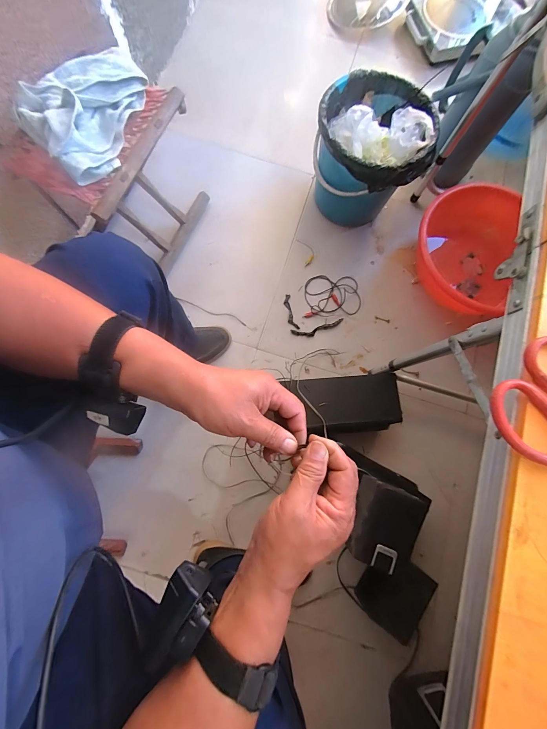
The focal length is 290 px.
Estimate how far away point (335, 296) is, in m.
0.842
